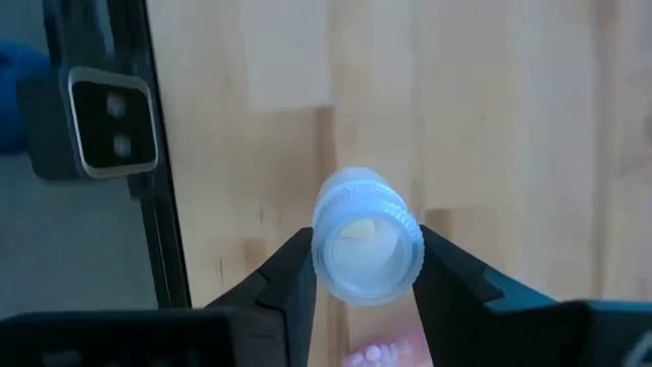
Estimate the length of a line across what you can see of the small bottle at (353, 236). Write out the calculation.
Real size ≈ 2.9 cm
Opposite edges: (313, 236), (422, 236)
Size in the image = 422 − 313 = 109 px
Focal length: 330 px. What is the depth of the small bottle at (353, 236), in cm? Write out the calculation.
Depth = focal length × real size / size in the image = 330 × 2.9 / 109 = 8.8 cm
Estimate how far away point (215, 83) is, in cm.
17.4
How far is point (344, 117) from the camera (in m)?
0.167
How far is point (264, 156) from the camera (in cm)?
17.7
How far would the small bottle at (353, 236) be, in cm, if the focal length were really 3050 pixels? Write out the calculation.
Depth = focal length × real size / size in the image = 3050 × 2.9 / 109 = 81.1 cm
